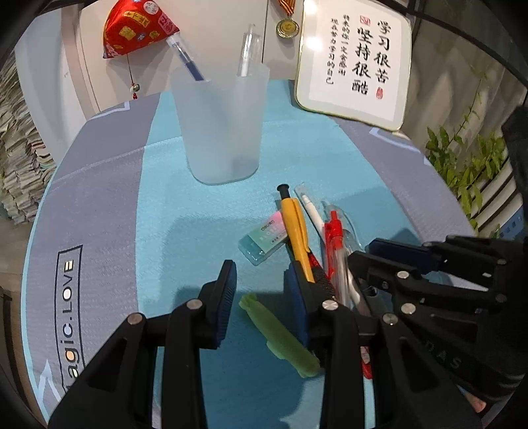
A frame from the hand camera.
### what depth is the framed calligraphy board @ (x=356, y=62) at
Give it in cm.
The framed calligraphy board @ (x=356, y=62) is at a depth of 21.7 centimeters.

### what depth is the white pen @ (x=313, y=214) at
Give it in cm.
The white pen @ (x=313, y=214) is at a depth of 16.0 centimeters.

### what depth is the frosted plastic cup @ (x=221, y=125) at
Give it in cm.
The frosted plastic cup @ (x=221, y=125) is at a depth of 12.6 centimeters.

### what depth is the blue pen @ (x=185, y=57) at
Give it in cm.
The blue pen @ (x=185, y=57) is at a depth of 11.4 centimeters.

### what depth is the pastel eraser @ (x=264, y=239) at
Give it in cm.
The pastel eraser @ (x=264, y=239) is at a depth of 13.7 centimeters.

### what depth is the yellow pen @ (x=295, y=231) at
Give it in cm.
The yellow pen @ (x=295, y=231) is at a depth of 13.6 centimeters.

